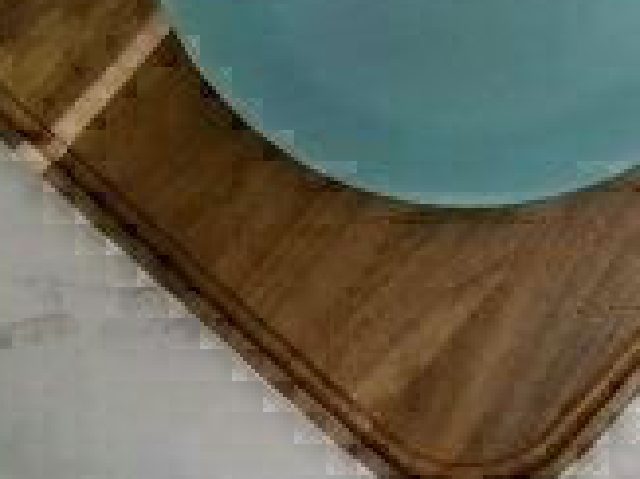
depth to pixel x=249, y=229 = 0.476 meters
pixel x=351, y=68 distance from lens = 0.456 meters
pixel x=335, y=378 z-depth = 0.471 meters
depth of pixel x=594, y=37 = 0.441 meters
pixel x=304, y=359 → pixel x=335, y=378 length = 0.014 meters
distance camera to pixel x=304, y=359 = 0.473 meters
